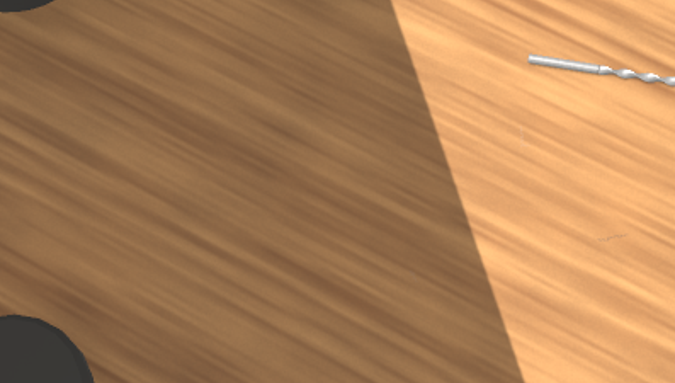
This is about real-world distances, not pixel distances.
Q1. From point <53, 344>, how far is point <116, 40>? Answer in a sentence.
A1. Point <53, 344> and point <116, 40> sit about 108 millimetres from each other.

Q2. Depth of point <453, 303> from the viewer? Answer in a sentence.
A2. The estimated depth of point <453, 303> from the camera is 399 millimetres.

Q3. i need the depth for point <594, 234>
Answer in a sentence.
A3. From the lens, point <594, 234> is about 404 millimetres away.

